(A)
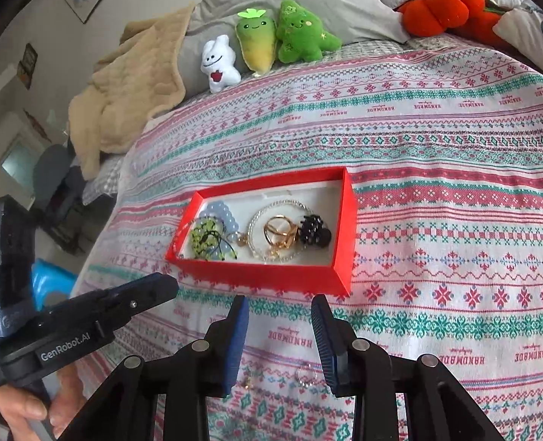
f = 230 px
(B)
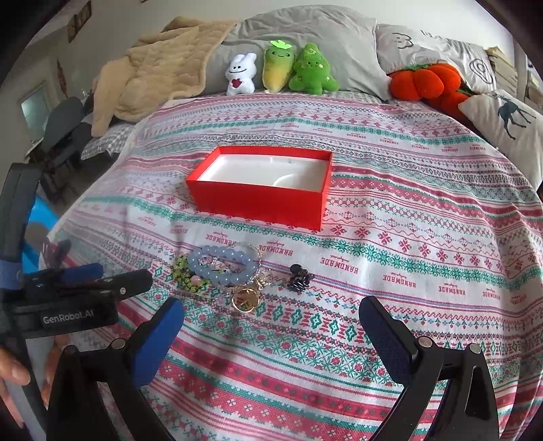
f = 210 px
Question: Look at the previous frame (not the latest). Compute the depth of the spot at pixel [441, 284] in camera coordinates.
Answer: 5.3 inches.

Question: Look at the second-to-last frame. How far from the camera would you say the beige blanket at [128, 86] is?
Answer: 29.3 inches.

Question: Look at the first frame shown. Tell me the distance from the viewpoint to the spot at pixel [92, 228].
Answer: 58.8 inches.

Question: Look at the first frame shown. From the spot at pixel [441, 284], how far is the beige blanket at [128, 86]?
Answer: 45.3 inches.

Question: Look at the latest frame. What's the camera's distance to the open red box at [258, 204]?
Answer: 9.6 inches.

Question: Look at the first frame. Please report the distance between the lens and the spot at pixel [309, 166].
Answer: 10.4 inches.

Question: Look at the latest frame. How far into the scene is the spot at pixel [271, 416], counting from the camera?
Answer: 4.8 inches.

